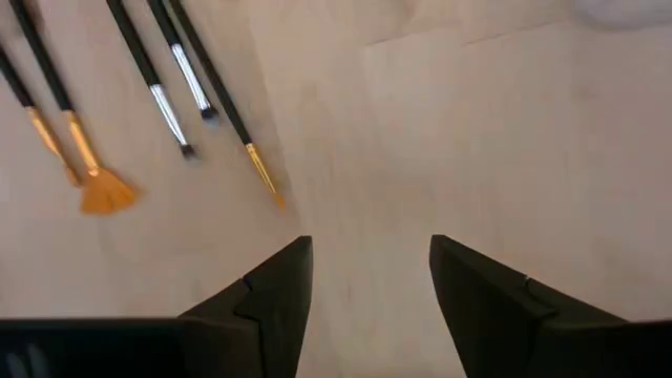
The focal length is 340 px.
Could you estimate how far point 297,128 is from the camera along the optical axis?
15.8 centimetres

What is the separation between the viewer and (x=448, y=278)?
0.298ft

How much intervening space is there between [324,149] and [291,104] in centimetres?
2.6

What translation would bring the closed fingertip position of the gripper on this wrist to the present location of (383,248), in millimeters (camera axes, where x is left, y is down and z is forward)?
(-11, 9, 54)

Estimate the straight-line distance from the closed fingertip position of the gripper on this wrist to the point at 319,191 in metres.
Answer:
0.059

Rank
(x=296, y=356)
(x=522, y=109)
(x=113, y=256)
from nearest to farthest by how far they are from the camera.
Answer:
(x=296, y=356), (x=522, y=109), (x=113, y=256)

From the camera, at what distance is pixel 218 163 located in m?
0.162

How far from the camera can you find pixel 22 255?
0.578 feet

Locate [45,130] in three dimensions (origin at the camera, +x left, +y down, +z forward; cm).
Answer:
(14.2, -2.9, 16.4)

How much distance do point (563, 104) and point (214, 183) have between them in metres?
0.163

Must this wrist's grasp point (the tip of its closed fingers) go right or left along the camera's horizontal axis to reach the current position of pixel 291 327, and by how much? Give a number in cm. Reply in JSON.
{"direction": "left", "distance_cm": 2.1}

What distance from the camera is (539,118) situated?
0.151 meters

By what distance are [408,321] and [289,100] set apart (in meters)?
0.121

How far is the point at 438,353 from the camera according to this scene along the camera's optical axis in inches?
6.64

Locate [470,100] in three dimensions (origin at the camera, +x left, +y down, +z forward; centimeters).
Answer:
(-5.9, -4.1, 15.2)

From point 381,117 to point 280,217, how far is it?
0.067 meters

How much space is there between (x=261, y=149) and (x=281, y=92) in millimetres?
28

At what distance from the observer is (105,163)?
166 mm

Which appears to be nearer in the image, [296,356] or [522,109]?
[296,356]

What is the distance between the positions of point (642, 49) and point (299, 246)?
168 millimetres

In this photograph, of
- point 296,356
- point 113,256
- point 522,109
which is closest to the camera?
point 296,356

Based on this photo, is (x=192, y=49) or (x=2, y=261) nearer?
(x=192, y=49)

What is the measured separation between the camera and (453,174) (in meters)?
0.157

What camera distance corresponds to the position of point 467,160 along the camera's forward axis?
0.510 feet

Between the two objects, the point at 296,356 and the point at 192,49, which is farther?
the point at 192,49

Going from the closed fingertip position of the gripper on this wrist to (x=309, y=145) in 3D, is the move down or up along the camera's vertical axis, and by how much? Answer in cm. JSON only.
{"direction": "up", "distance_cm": 4.0}

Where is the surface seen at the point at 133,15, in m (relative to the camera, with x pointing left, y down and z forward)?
(0.094, -0.081, 0.156)
